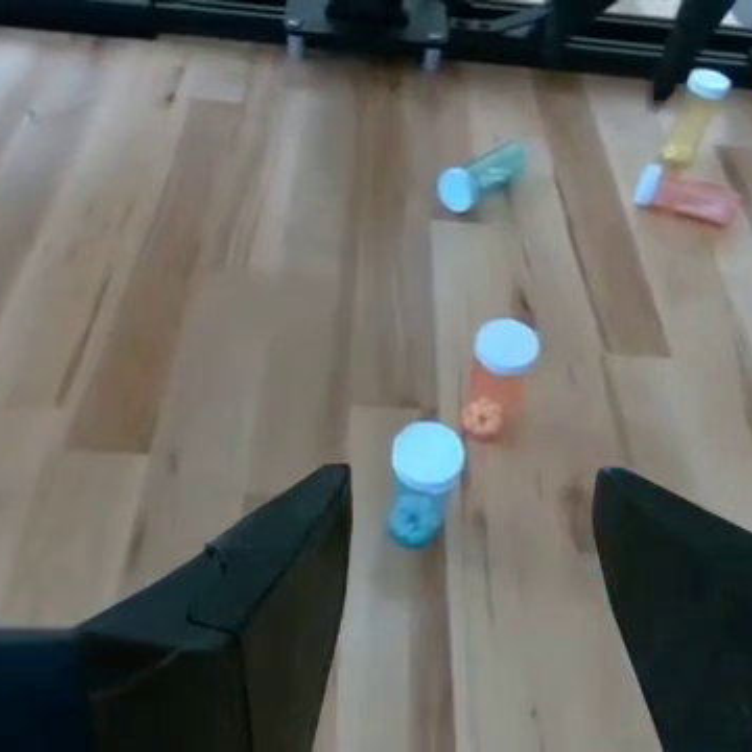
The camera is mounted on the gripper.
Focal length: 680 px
For someone opposite the camera, to bring the white cap near (506, 337) closer to the yellow bottle near (709, 84), should I say move it to your left or right?
=> left
Would pulling the yellow bottle near (709, 84) toward the white cap near (506, 337) mean dragging it to the left in the image?
=> yes
